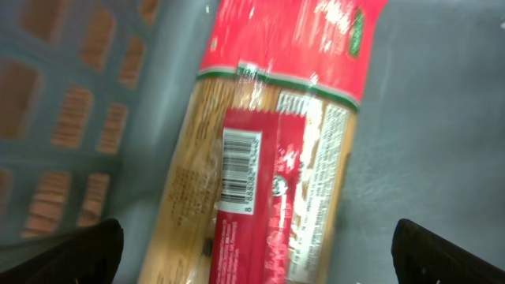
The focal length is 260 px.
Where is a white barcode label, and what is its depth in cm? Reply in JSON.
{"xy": [241, 141], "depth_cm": 10.6}
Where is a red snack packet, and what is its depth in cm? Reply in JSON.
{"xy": [292, 123], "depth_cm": 10.6}
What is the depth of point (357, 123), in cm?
14.0
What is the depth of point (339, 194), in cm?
11.4
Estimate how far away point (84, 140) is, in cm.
11.2
